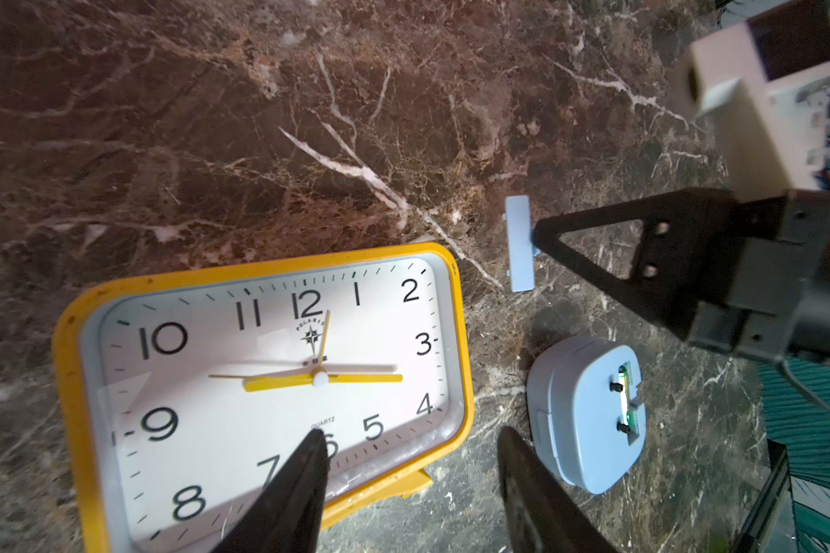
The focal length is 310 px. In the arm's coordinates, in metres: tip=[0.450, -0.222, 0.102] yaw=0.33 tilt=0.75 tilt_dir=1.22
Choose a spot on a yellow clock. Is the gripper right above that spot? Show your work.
Yellow clock: pixel (262, 374)
Going straight down, the gripper lands at: (351, 396)
Error right in the picture ≈ -0.037 m
Error up in the picture ≈ 0.014 m
Picture right, in the arm's axes = (cos(yaw), sin(yaw)) = (cos(0.33), sin(0.33)) = (0.946, 0.324)
Picture up, in the arm's axes = (-sin(yaw), cos(yaw)) = (-0.324, 0.946)
Move = error right × picture right + error up × picture up = -0.037 × (0.946, 0.324) + 0.014 × (-0.324, 0.946) = (-0.040, 0.001) m
Target = tip + move = (0.450, -0.222) + (-0.040, 0.001) = (0.410, -0.221) m
Distance to move = √((-0.040)² + 0.001²) = 0.040 m
Lined up (within 0.02 m)? 0.040 ≥ 0.02, so no
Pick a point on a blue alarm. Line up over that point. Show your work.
Blue alarm: pixel (583, 420)
Going straight down, the gripper lands at: (351, 396)
Error right in the picture ≈ 0.159 m
Error up in the picture ≈ -0.036 m
Picture right, in the arm's axes = (cos(yaw), sin(yaw)) = (cos(0.33), sin(0.33)) = (0.946, 0.324)
Picture up, in the arm's axes = (-sin(yaw), cos(yaw)) = (-0.324, 0.946)
Move = error right × picture right + error up × picture up = 0.159 × (0.946, 0.324) + (-0.036) × (-0.324, 0.946) = (0.162, 0.017) m
Target = tip + move = (0.450, -0.222) + (0.162, 0.017) = (0.612, -0.205) m
Distance to move = √(0.162² + 0.017²) = 0.163 m
Already lined up (within 0.02 m)? 0.163 ≥ 0.02, so no
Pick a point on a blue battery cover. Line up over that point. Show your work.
Blue battery cover: pixel (519, 243)
Going straight down, the gripper lands at: (351, 396)
Error right in the picture ≈ 0.108 m
Error up in the picture ≈ 0.073 m
Picture right, in the arm's axes = (cos(yaw), sin(yaw)) = (cos(0.33), sin(0.33)) = (0.946, 0.324)
Picture up, in the arm's axes = (-sin(yaw), cos(yaw)) = (-0.324, 0.946)
Move = error right × picture right + error up × picture up = 0.108 × (0.946, 0.324) + 0.073 × (-0.324, 0.946) = (0.079, 0.104) m
Target = tip + move = (0.450, -0.222) + (0.079, 0.104) = (0.529, -0.118) m
Distance to move = √(0.079² + 0.104²) = 0.131 m
Already lined up (within 0.02 m)? 0.131 ≥ 0.02, so no
